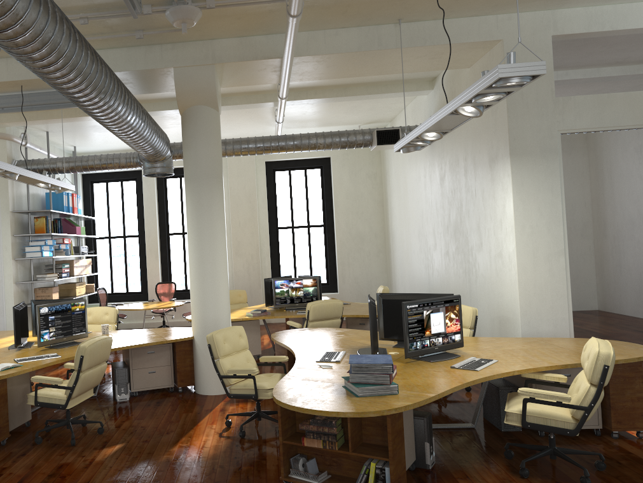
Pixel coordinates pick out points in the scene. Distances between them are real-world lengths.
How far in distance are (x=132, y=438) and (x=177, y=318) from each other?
8.27 metres

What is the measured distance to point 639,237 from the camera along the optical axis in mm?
12961

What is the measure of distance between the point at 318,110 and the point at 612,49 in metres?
4.62

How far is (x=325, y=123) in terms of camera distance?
12.4m

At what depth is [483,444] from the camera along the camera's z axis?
539 cm

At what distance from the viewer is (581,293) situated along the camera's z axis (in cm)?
1450

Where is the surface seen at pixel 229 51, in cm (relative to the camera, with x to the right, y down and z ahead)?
(-112, -234, 685)

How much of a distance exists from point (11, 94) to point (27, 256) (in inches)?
152

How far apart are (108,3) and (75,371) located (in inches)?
147

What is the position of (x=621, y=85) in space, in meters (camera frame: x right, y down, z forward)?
(5.31, -2.83, 11.53)

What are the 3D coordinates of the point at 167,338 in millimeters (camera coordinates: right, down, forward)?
(-1966, 1252, 7055)

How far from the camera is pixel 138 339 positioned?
7.00 meters

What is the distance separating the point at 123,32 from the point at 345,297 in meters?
9.01

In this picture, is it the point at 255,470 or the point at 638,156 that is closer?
the point at 255,470

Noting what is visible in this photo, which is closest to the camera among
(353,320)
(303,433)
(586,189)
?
(303,433)

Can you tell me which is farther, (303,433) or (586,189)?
(586,189)

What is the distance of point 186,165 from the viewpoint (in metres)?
7.14

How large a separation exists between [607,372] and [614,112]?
156 inches

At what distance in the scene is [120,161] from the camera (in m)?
10.0

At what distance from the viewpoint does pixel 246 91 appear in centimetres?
931

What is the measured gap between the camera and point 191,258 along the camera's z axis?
7147mm

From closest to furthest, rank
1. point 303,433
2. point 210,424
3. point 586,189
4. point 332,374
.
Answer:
point 303,433
point 332,374
point 210,424
point 586,189

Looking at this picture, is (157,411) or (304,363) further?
(157,411)
